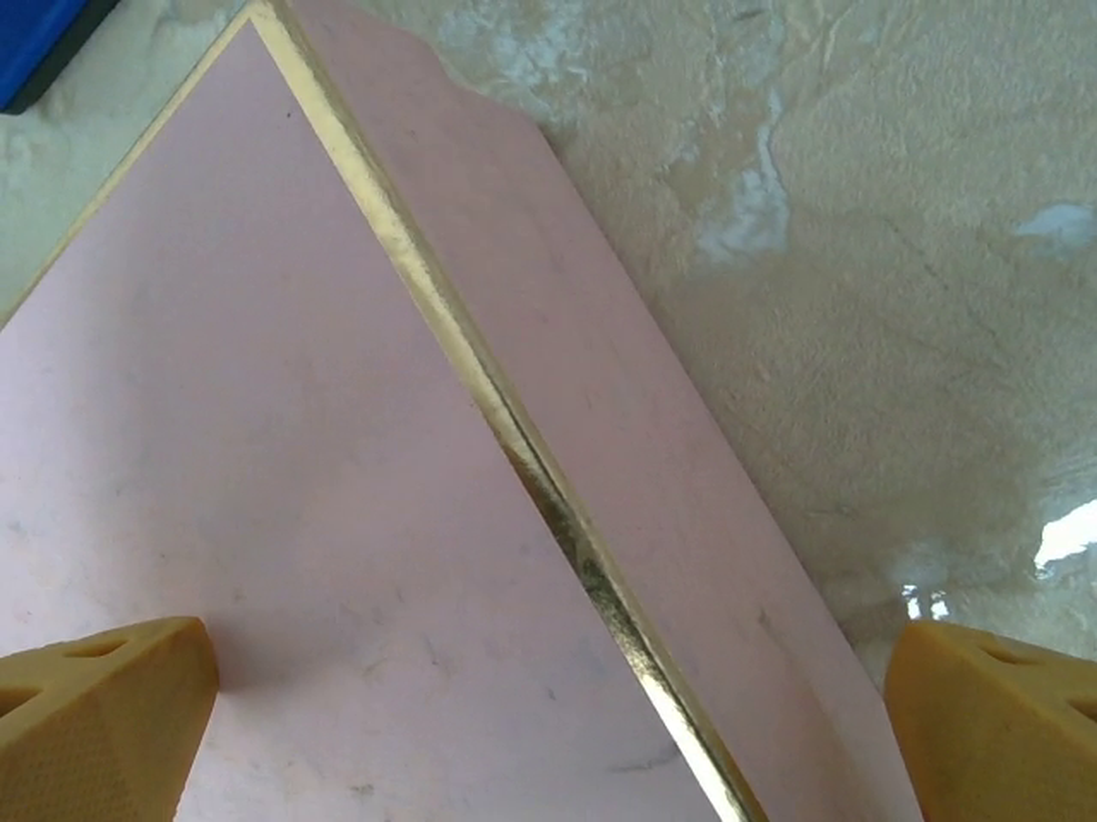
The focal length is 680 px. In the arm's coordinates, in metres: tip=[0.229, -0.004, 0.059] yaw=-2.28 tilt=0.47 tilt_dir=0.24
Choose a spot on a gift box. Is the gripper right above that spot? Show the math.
Gift box: at (259, 482)
Where the gripper would land: (549, 650)
Gap right in the picture ≈ -0.035 m
Gap up in the picture ≈ 0.024 m
Picture right, in the arm's axes = (cos(yaw), sin(yaw)) = (cos(-2.28), sin(-2.28)) = (-0.651, -0.759)
Picture up, in the arm's axes = (-sin(yaw), cos(yaw)) = (0.759, -0.651)
Move = gap right × picture right + gap up × picture up = -0.035 × (-0.651, -0.759) + 0.024 × (0.759, -0.651) = (0.041, 0.011) m
Target = tip + move = (0.229, -0.004) + (0.041, 0.011) = (0.270, 0.007) m
Length of the move = √(0.041² + 0.011²) = 0.042 m
Lined up (within 0.02 m)? 0.042 ≥ 0.02, so no
